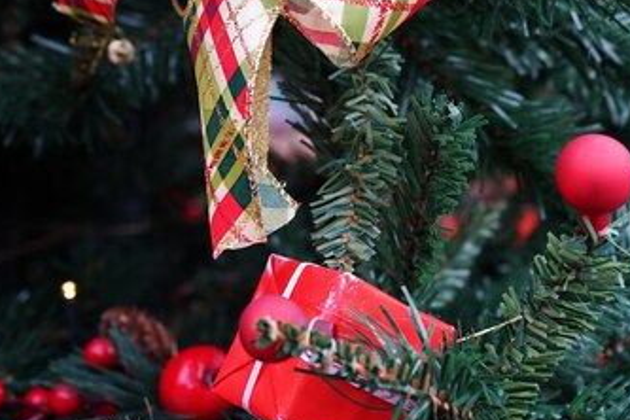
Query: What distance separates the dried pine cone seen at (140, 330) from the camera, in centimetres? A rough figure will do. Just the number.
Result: 88
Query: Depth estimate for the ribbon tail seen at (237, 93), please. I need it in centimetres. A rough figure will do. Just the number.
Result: 67
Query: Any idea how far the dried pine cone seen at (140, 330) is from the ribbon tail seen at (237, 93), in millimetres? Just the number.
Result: 259
